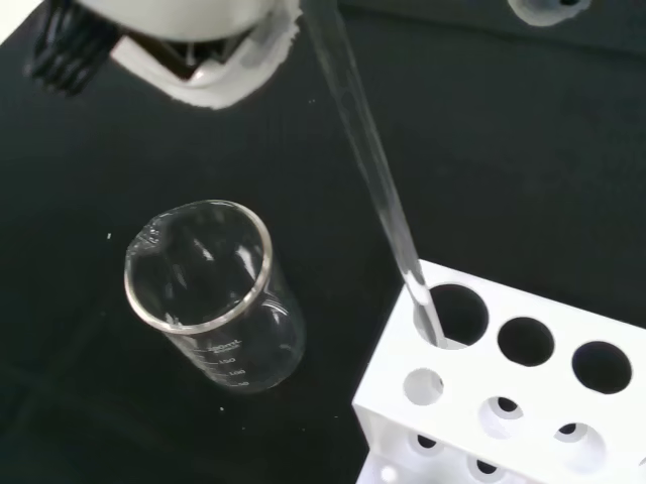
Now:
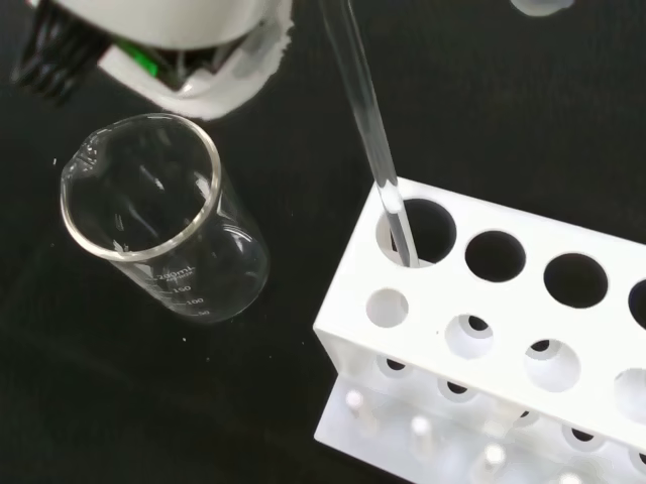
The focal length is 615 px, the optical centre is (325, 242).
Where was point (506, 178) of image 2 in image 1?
[533, 264]
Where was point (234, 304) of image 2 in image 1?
[272, 375]
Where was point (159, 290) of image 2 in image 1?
[204, 361]
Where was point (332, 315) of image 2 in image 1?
[371, 392]
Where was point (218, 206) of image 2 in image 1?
[266, 285]
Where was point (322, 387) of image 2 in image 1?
[355, 461]
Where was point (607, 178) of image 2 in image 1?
[630, 268]
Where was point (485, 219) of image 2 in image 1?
[515, 306]
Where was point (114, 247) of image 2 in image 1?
[166, 319]
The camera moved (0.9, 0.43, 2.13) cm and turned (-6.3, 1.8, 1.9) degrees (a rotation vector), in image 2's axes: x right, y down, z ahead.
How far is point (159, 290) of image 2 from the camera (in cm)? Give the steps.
Same point in image 1: (204, 361)
Lens distortion: small
Corrected for the turn = (204, 361) rotated by (6.3, -1.8, -1.9) degrees = (189, 297)
Parallax in x = 189 - 159 = 30 px
Pixels from centre = 189 - 325 = -136 px
Depth = (focal length * move right - pixels from centre * move ahead) / parallax = (615 * 0.9 - (-136) * 2.13) / 30 = (553.5 - (-289.68)) / 30 = 843.18 / 30 = 28.1 cm
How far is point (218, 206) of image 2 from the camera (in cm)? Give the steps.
Same point in image 1: (266, 285)
Lens distortion: small
Corrected for the turn = (266, 285) rotated by (6.3, -1.8, -1.9) degrees = (247, 220)
Parallax in x = 247 - 218 = 29 px
Pixels from centre = 247 - 325 = -78 px
Depth = (focal length * move right - pixels from centre * move ahead) / parallax = (615 * 0.9 - (-78) * 2.13) / 29 = (553.5 - (-166.14)) / 29 = 719.64 / 29 = 24.8 cm
